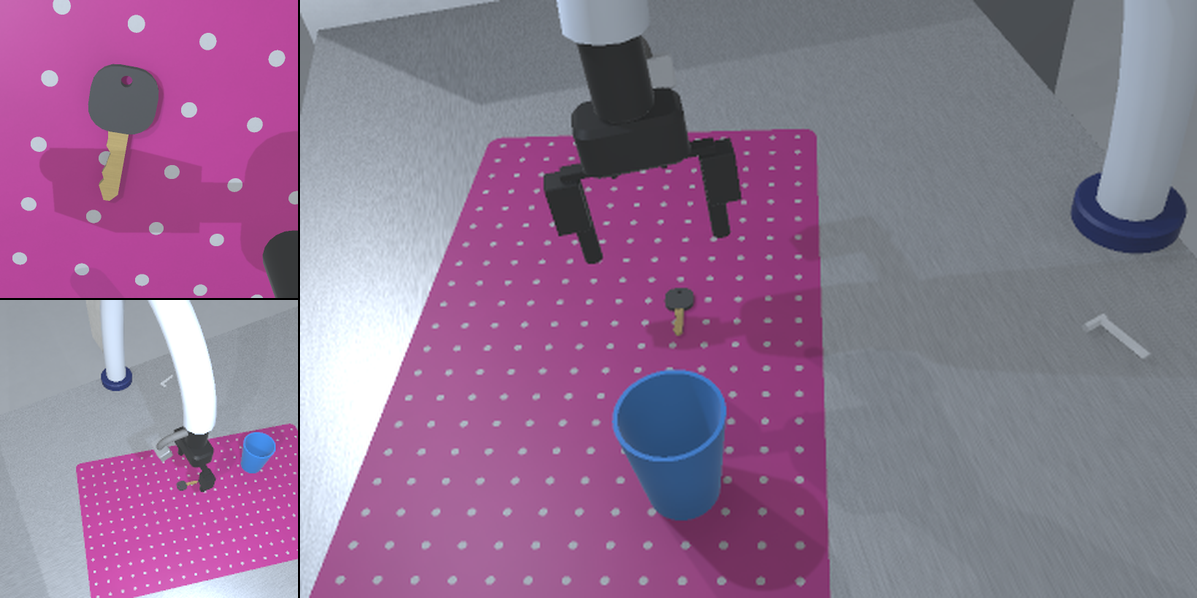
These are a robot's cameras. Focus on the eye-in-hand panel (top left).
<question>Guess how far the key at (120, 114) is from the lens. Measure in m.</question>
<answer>About 0.171 m.</answer>
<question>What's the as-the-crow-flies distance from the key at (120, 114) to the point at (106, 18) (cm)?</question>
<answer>About 3.2 cm.</answer>
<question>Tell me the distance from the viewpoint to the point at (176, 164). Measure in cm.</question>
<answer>18.2 cm.</answer>
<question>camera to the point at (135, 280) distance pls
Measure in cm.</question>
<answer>Depth: 20.1 cm.</answer>
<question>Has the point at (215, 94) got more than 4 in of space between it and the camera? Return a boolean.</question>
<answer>True</answer>
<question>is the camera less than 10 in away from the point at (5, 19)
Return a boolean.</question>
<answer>True</answer>
